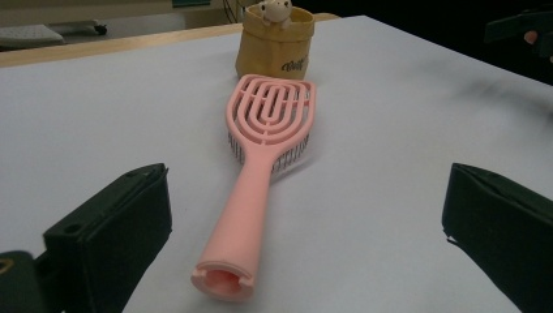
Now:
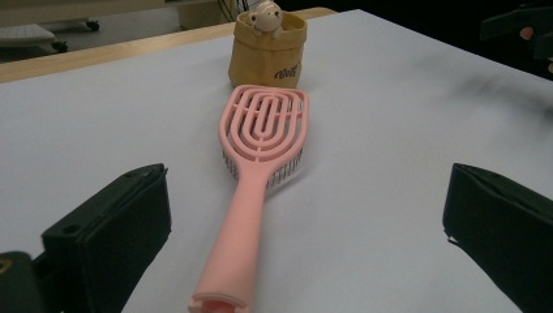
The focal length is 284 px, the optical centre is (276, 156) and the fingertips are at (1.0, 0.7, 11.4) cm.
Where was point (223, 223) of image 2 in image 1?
[228, 200]
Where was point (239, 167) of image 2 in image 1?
[245, 149]
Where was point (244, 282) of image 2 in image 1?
[249, 255]
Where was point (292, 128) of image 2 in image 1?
[299, 115]
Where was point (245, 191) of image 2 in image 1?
[250, 172]
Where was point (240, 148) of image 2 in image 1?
[247, 131]
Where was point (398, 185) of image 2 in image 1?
[402, 178]
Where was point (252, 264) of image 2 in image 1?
[256, 240]
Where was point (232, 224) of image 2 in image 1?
[237, 201]
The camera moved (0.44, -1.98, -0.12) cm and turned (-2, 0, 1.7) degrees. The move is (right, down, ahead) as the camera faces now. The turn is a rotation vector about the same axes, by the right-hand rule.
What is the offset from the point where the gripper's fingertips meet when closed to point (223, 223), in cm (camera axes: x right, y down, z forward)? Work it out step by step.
In image 1: (228, 200)
Lens distortion: small
With the camera's turn undone = (228, 200) rotated by (2, 0, -1.7) degrees = (229, 191)
Disparity in y = 191 - 223 = -32 px
Pixels from centre = 191 - 156 = 35 px
Depth = (focal length * move down - pixels from centre * move ahead) / disparity = (284 * (-1.98) - 35 * (-0.12)) / (-32) = (-562.32 - (-4.2)) / (-32) = -558.12 / (-32) = 17.4 cm
Right of the camera = (x - centre x) * depth / focal length = (223 - 276) * 17.4 / 284 = -3.2 cm
Down from the camera = (y - centre y) * depth / focal length = (223 - 156) * 17.4 / 284 = 4.1 cm
From the fingertips = (right, down, depth) - fingertips = (-3.2, 4.1, 17.4) - (1.0, 0.7, 11.4) = (-4.2, 3.4, 6.0) cm
Between the fingers? no
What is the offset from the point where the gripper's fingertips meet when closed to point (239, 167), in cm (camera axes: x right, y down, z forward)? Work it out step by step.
In image 1: (245, 149)
Lens distortion: small
With the camera's turn undone = (245, 149) rotated by (2, 0, -1.7) degrees = (245, 140)
Disparity in y = 140 - 167 = -27 px
Pixels from centre = 140 - 156 = -16 px
Depth = (focal length * move down - pixels from centre * move ahead) / disparity = (284 * (-1.98) - (-16) * (-0.12)) / (-27) = (-562.32 - 1.92) / (-27) = -564.24 / (-27) = 20.9 cm
Right of the camera = (x - centre x) * depth / focal length = (239 - 276) * 20.9 / 284 = -2.7 cm
Down from the camera = (y - centre y) * depth / focal length = (167 - 156) * 20.9 / 284 = 0.8 cm
From the fingertips = (right, down, depth) - fingertips = (-2.7, 0.8, 20.9) - (1.0, 0.7, 11.4) = (-3.7, 0.1, 9.5) cm
Between the fingers? no
